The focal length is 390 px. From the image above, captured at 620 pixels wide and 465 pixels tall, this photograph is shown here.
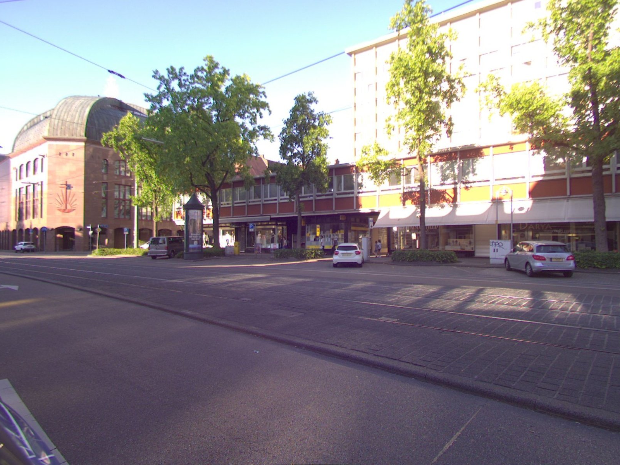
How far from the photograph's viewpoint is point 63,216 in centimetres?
5738

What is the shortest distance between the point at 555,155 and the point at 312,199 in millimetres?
19739

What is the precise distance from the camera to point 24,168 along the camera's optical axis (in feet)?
213

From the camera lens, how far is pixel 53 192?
188 ft

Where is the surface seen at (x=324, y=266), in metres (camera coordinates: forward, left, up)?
(24.77, -0.98, -2.12)

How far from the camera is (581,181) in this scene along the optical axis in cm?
2294

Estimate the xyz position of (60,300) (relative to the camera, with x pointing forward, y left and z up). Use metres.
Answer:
(9.62, 6.07, -1.61)

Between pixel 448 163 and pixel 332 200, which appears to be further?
pixel 332 200

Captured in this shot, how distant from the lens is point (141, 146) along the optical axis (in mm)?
39562

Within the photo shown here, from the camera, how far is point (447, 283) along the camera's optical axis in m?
13.4

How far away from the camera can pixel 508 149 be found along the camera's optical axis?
25.6 meters

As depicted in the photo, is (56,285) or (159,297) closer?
(159,297)

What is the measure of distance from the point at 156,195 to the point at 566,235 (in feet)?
128

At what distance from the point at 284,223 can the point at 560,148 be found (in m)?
27.5

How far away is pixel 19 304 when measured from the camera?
29.4 feet

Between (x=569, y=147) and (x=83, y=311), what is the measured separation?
2374 centimetres

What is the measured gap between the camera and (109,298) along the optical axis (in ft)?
31.8

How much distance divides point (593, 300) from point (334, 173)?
27.4 metres

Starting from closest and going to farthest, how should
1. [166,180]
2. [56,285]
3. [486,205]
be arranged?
[56,285] < [486,205] < [166,180]

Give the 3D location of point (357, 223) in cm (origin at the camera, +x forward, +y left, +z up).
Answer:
(3685, -454, 82)

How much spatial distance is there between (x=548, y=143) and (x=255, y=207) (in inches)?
1090

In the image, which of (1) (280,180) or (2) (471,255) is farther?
(1) (280,180)

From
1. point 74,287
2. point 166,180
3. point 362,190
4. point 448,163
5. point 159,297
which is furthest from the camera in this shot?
point 166,180
